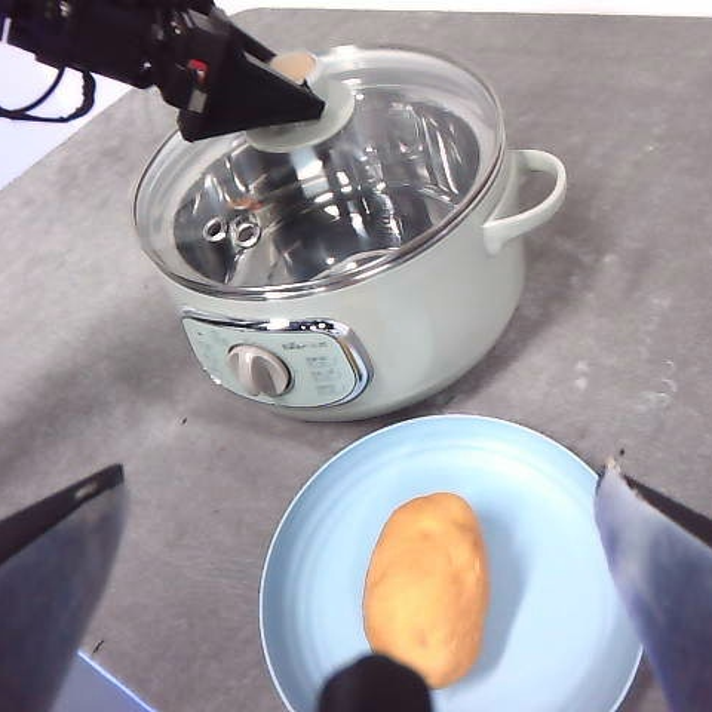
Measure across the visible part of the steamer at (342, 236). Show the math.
True size ~ 23.8 cm
Edge pixels: (190, 348), (504, 118)
Apparent size = sqrt((504 - 190)**2 + (348 - 118)**2) = 389 px
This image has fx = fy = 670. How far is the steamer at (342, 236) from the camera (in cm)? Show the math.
Depth = focal length * true size / apparent size = 670 * 23.8 / 389 = 41.0 cm
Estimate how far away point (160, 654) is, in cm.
38.4
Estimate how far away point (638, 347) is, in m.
0.443
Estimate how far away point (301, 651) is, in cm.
35.6
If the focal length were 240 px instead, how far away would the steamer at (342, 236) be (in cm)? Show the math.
Depth = focal length * true size / apparent size = 240 * 23.8 / 389 = 14.7 cm
